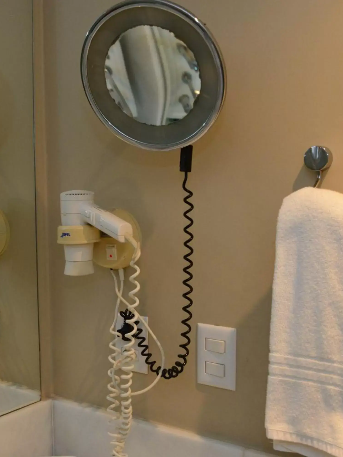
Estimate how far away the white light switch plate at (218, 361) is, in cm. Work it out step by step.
Opposite edges: (216, 325), (216, 387)
Physical span ≈ 11.6 cm
Span in the image = 387 − 325 = 62 px
Focal length ≈ 510 px
Distance = focal length × physical span ÷ span in the image = 510 × 11.6 ÷ 62 = 95.4 cm
